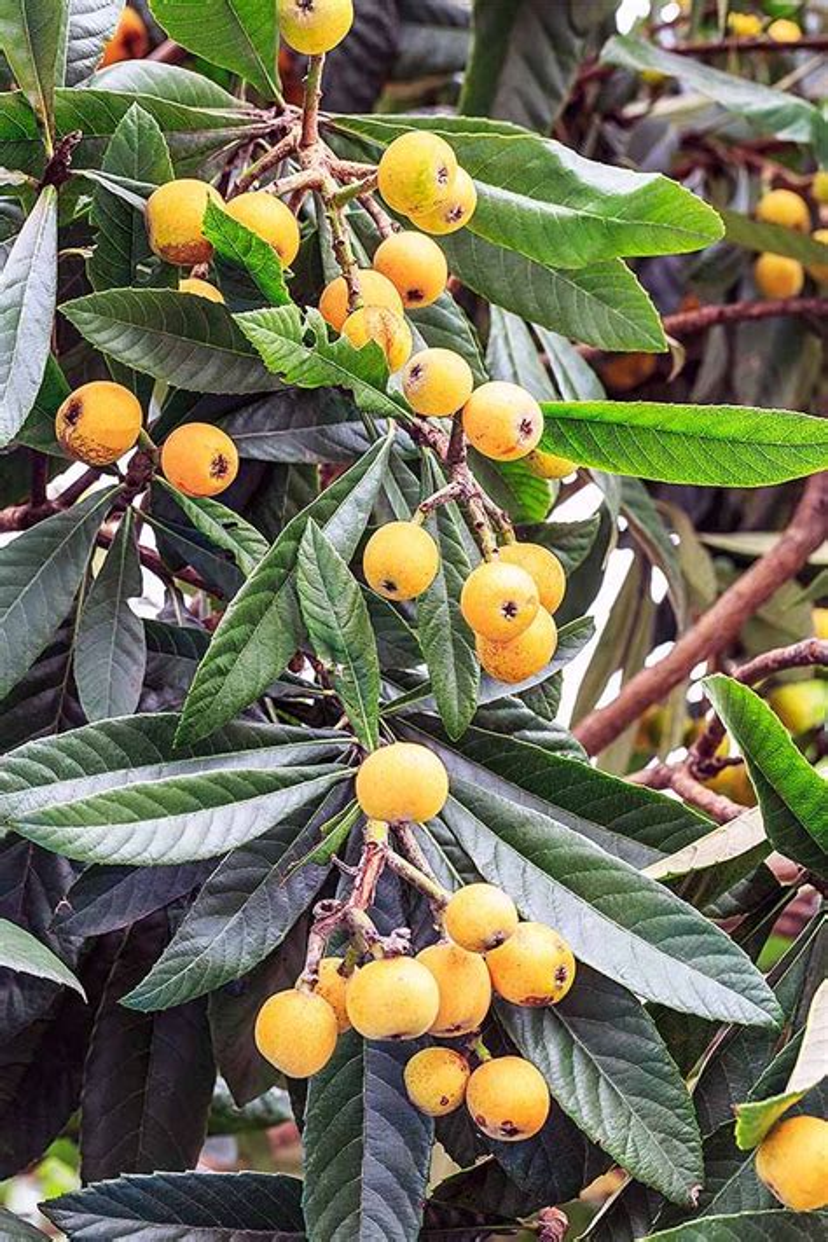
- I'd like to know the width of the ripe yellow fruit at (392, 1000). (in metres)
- ~0.037 m
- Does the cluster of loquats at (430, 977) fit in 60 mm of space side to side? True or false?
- False
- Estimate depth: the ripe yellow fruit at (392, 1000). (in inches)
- ~38.8 in
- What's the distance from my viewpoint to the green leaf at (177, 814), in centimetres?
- ~104.5 cm
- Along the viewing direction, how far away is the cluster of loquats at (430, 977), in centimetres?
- ~99.9 cm
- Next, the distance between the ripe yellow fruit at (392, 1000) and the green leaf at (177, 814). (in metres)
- ~0.131 m
